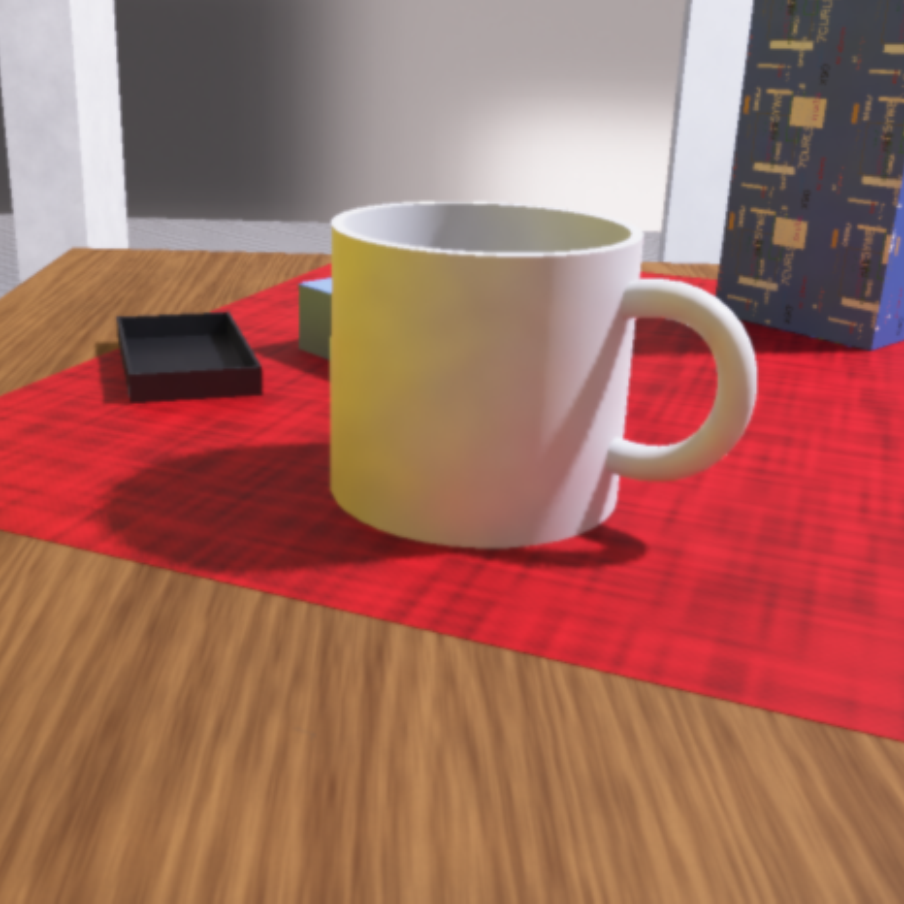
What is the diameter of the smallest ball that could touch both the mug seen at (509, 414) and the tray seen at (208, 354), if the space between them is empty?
67 millimetres.
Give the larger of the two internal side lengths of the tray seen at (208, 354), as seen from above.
82 millimetres.
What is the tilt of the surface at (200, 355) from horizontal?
0°.
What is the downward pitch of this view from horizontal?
21°.
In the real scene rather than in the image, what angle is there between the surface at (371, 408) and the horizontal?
90°.
